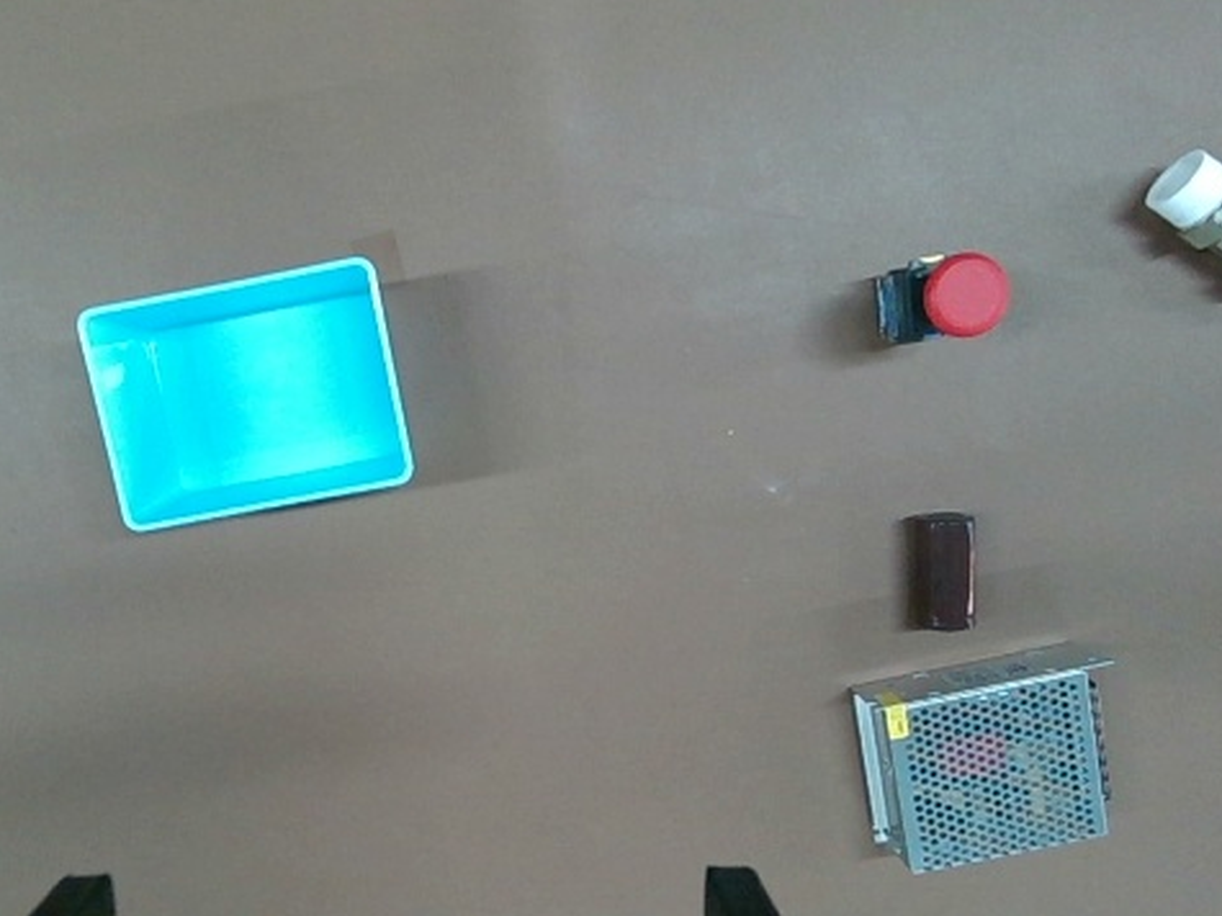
Prompt: open gripper how much for the red button near (966, 294)? Roughly is fine.
Response: 4cm.

